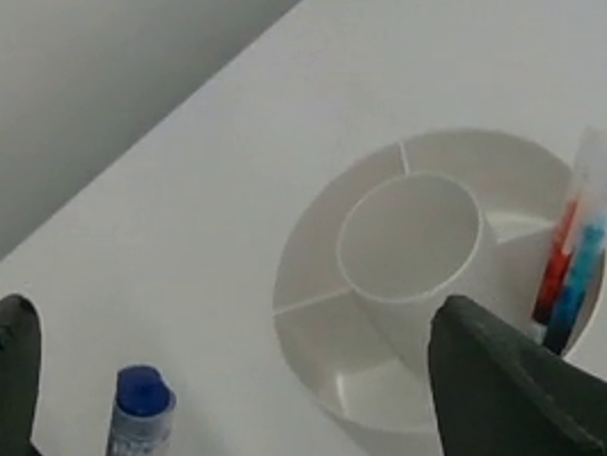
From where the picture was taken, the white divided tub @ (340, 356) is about 43.7cm away.
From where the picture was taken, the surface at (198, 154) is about 62.9cm away.
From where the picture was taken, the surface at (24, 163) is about 72.7cm away.
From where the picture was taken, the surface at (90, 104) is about 72.9cm away.
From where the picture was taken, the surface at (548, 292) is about 37.1cm away.
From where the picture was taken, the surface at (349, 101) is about 59.5cm away.
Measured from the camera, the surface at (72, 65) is 70.0cm away.
